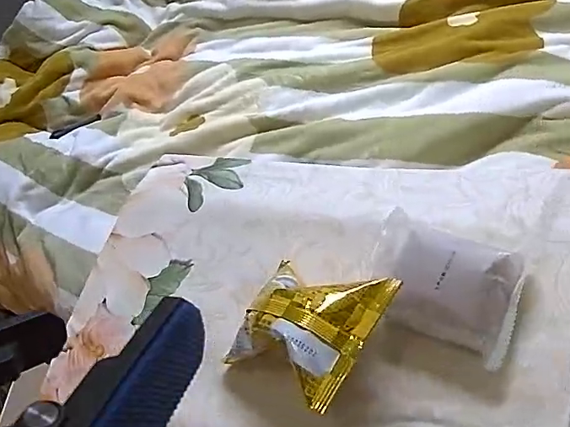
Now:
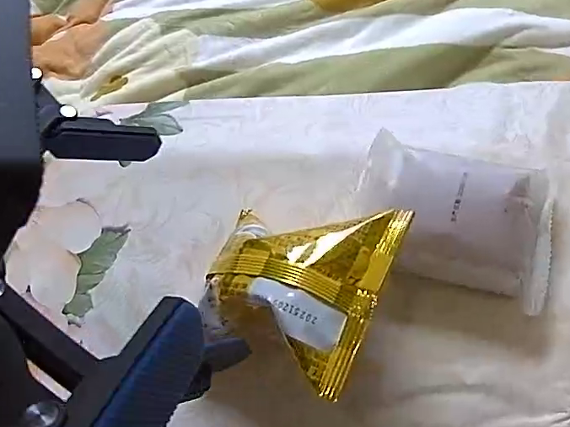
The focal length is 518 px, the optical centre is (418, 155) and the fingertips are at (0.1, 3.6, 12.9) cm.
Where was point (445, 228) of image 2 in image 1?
[430, 294]
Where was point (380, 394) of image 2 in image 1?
[366, 416]
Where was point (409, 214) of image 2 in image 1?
[398, 282]
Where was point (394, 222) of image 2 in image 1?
[386, 288]
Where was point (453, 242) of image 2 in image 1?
[435, 306]
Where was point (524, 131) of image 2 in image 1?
[520, 214]
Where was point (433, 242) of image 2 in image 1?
[420, 304]
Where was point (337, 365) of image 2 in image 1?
[327, 388]
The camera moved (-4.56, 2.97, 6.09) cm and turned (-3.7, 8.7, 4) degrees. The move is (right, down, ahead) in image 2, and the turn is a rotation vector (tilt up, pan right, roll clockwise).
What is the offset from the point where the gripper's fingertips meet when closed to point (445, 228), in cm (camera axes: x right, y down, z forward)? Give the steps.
Same point in image 1: (430, 294)
Lens distortion: small
Without the rotation = (430, 294) rotated by (3.7, -8.7, -4) degrees = (360, 261)
Shift in x = 360 − 445 = -85 px
Pixels from centre = 360 − 418 = -58 px
Depth = (focal length × move right − pixels from centre × move ahead) / shift = (518 × (-4.56) − (-58) × 6.09) / (-85) = (-2362.08 − (-353.22)) / (-85) = -2008.86 / (-85) = 23.6 cm
Right of the camera = (x − centre x) × depth / focal length = (445 − 418) × 23.6 / 518 = 1.2 cm
Down from the camera = (y − centre y) × depth / focal length = (228 − 155) × 23.6 / 518 = 3.3 cm
Offset = (right, down, depth) − fingertips = (1.2, 3.3, 23.6) − (0.1, 3.6, 12.9) = (1.1, -0.3, 10.7) cm
Between the fingers? no
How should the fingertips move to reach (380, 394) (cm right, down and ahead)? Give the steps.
Same point in image 1: (366, 416)
Lens distortion: large, but it mostly cancels out here
Without the rotation = (366, 416) rotated by (3.7, -8.7, -4) degrees = (305, 387)
Shift in x = 305 − 380 = -75 px
Pixels from centre = 305 − 418 = -113 px
Depth = (focal length × move right − pixels from centre × move ahead) / shift = (518 × (-4.56) − (-113) × 6.09) / (-75) = (-2362.08 − (-688.17)) / (-75) = -1673.91 / (-75) = 22.3 cm
Right of the camera ≈ -1.8 cm
Down from the camera ≈ 11.2 cm
Offset = (right, down, depth) − fingertips = (-1.8, 11.2, 22.3) − (0.1, 3.6, 12.9) = (-1.9, 7.6, 9.4) cm
Between the fingers? no
